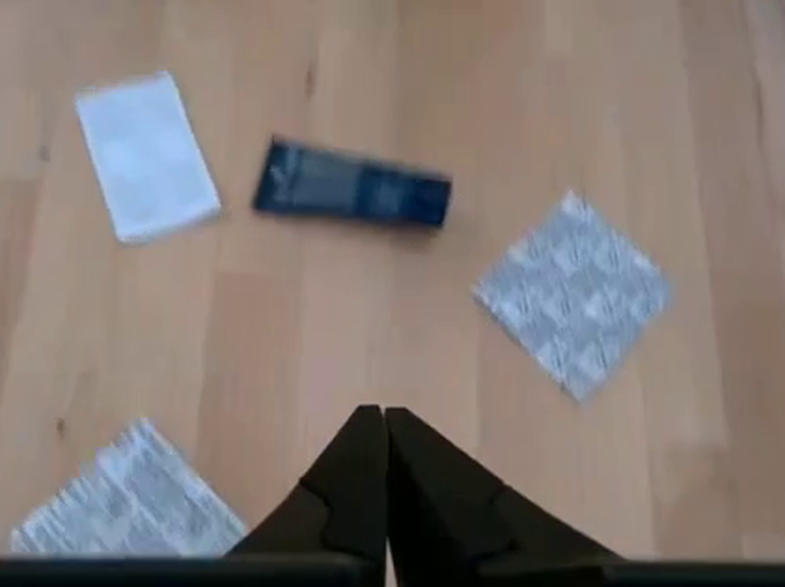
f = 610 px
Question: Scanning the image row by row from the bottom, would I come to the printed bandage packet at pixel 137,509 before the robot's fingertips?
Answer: yes

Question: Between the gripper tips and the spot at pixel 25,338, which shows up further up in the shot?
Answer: the spot at pixel 25,338

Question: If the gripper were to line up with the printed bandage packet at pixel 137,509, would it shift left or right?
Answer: left

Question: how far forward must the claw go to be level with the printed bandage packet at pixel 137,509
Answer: 13.8 centimeters

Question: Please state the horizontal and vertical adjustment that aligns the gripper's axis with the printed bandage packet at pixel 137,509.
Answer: left by 10.1 centimeters, down by 12.0 centimeters

